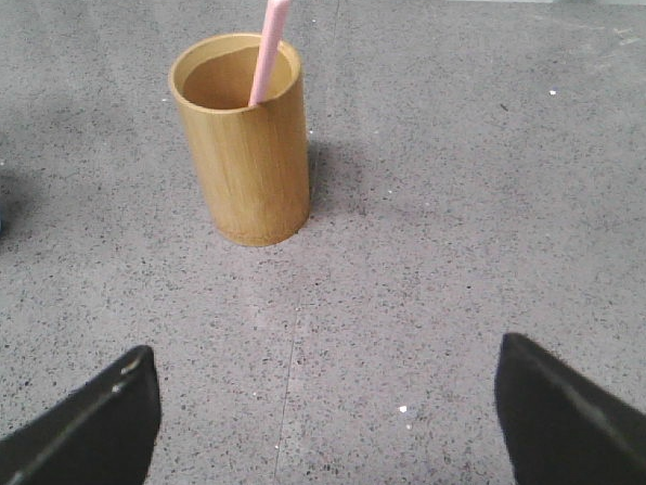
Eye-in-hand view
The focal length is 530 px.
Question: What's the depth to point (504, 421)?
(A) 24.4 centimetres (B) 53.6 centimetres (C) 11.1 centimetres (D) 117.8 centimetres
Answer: (C) 11.1 centimetres

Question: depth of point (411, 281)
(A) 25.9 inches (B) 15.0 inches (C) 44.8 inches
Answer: (B) 15.0 inches

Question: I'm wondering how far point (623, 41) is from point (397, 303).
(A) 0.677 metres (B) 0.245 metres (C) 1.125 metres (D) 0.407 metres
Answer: (D) 0.407 metres

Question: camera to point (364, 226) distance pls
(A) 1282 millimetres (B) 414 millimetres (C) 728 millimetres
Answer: (B) 414 millimetres

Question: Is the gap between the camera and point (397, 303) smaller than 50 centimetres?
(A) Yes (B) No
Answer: (A) Yes

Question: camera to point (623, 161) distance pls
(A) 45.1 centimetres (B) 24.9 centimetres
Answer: (A) 45.1 centimetres

